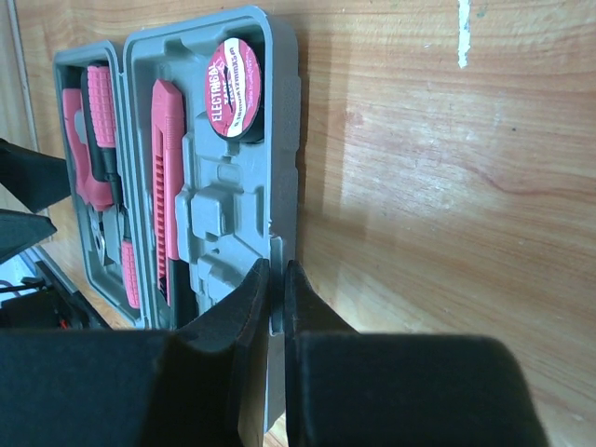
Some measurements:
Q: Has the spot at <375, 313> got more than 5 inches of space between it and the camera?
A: yep
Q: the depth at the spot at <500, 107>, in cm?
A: Close to 10.6 centimeters.
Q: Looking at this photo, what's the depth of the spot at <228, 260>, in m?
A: Its depth is about 0.189 meters.
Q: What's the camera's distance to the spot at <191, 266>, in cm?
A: 21.0 centimeters, roughly.
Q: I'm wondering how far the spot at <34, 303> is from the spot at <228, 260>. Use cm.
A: It comes to 43.8 centimeters.
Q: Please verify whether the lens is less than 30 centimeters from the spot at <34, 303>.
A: nope
